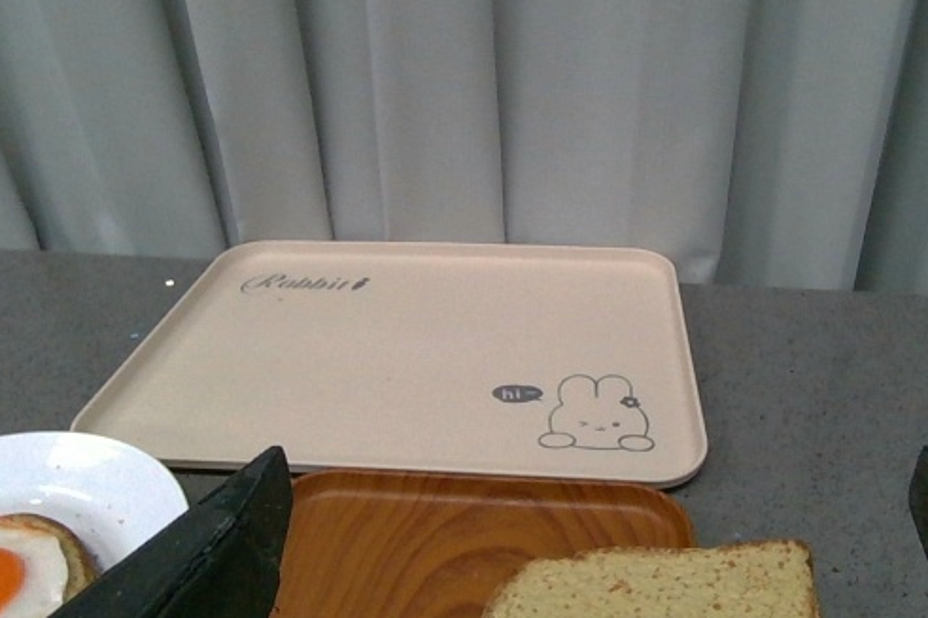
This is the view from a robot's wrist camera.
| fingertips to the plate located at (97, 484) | 38.0 centimeters |
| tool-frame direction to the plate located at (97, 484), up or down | down |
